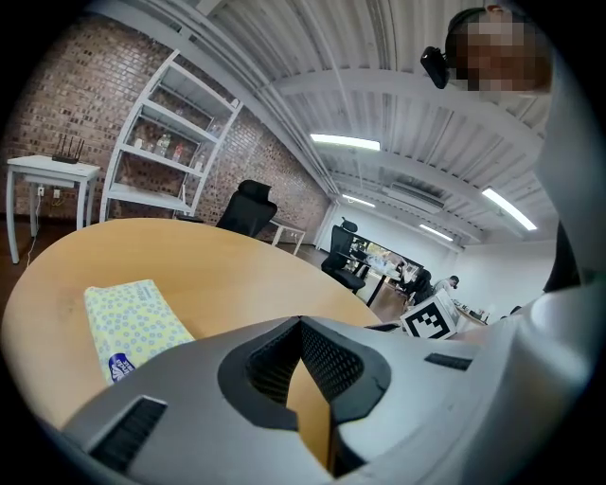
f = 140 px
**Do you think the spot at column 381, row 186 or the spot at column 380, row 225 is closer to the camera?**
The spot at column 381, row 186.

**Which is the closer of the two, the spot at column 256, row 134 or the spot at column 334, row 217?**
The spot at column 256, row 134.

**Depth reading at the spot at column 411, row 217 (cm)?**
About 424 cm.

